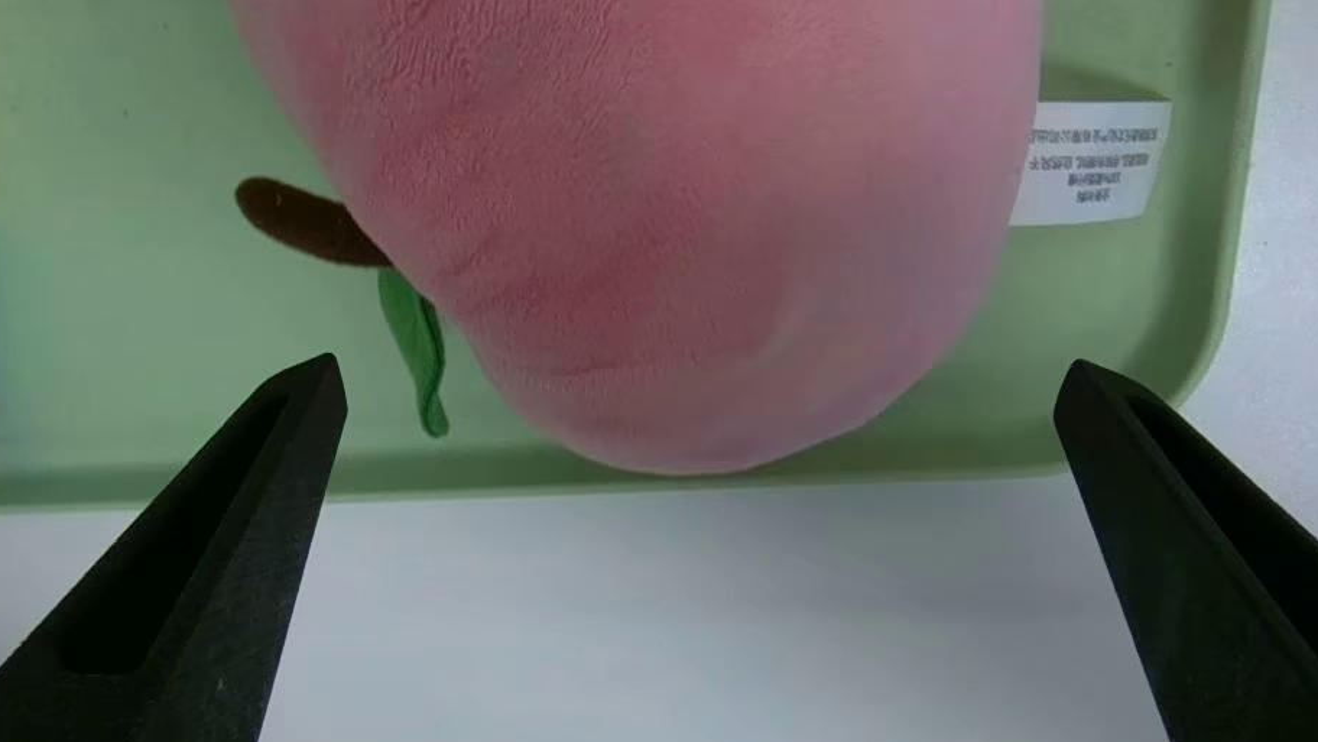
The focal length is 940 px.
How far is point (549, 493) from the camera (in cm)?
22.8
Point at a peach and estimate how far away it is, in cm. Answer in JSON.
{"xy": [638, 167], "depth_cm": 11.4}
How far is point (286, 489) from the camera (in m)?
0.100
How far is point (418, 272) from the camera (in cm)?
13.3
